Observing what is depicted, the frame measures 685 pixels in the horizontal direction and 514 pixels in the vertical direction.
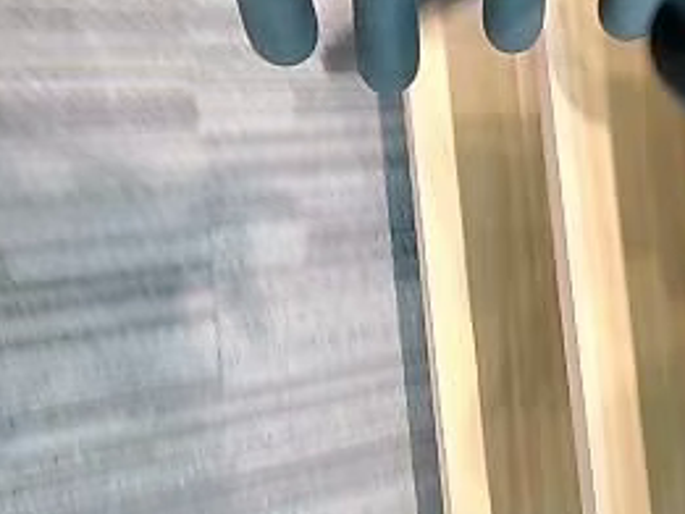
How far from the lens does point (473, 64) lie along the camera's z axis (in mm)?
532

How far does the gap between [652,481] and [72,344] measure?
0.382m

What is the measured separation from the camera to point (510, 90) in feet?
1.767

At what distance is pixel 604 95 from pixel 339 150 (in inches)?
11.90

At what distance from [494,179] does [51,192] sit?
0.299 m

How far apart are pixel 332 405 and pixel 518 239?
0.642ft

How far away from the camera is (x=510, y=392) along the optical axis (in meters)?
0.549

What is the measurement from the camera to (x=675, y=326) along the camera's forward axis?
352 mm

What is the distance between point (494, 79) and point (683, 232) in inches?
8.83

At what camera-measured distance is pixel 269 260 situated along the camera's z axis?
603 millimetres

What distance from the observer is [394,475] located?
64.3 centimetres

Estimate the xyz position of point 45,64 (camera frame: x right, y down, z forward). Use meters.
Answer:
(-0.197, -0.131, 0.549)

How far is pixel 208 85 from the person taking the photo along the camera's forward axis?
58.5 cm

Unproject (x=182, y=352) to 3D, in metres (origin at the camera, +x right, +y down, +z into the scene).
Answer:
(-0.110, 0.066, 0.584)

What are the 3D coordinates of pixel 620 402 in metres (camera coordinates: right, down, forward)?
(0.127, 0.066, 0.355)

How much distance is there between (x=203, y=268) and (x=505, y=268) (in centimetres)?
21.7

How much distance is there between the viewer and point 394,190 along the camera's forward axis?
0.638 m

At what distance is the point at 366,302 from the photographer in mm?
632
